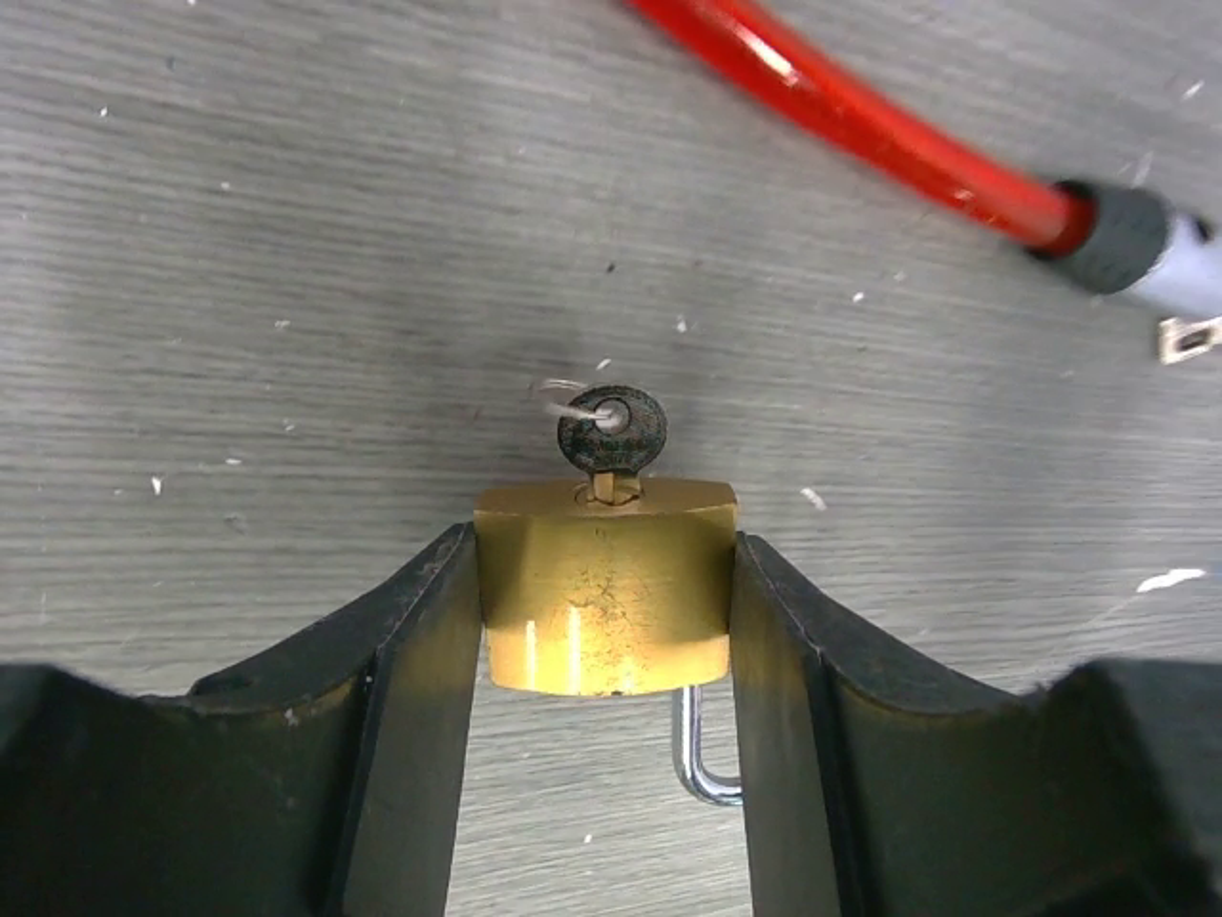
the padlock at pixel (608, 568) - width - 1.8 inches
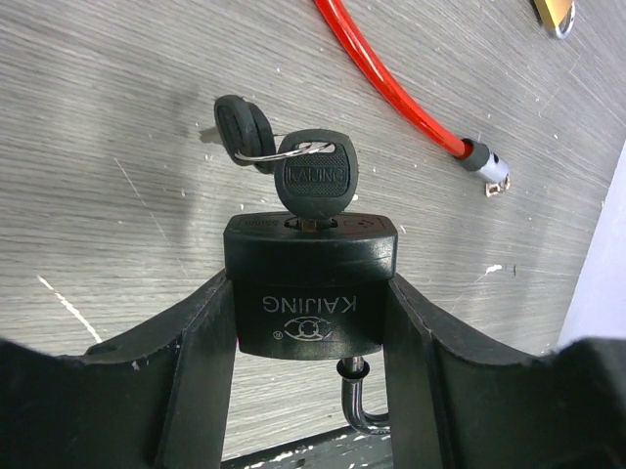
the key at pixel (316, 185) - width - 1.0 inches
